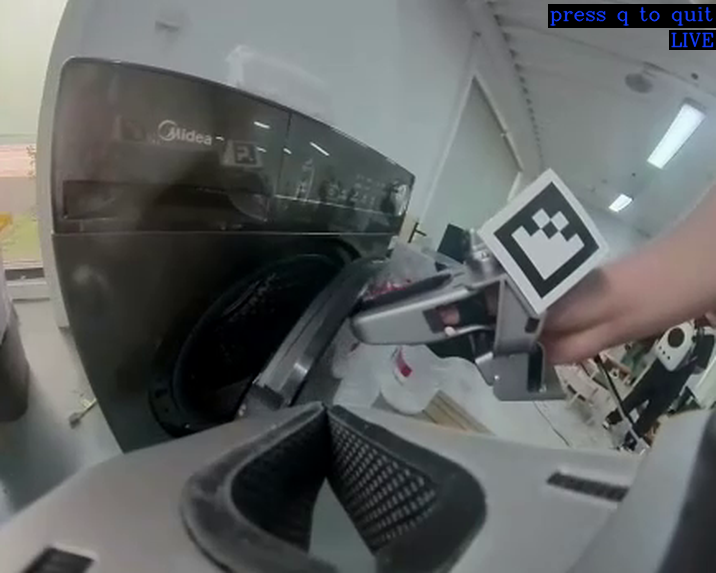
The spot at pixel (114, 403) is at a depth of twenty-one centimetres.
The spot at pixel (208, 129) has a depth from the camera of seventeen centimetres.
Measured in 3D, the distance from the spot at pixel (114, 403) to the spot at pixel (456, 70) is two hundred sixty-two centimetres.
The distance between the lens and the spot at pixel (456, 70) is one hundred sixty-one centimetres.
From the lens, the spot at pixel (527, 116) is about two hundred ninety centimetres away.
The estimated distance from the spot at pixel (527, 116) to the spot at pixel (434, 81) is two hundred fifty-four centimetres.
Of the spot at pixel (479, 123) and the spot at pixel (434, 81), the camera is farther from the spot at pixel (479, 123).
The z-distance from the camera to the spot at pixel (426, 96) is one hundred fifty-three centimetres.
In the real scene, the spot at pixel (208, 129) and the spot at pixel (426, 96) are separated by one hundred ninety-three centimetres, point to point.
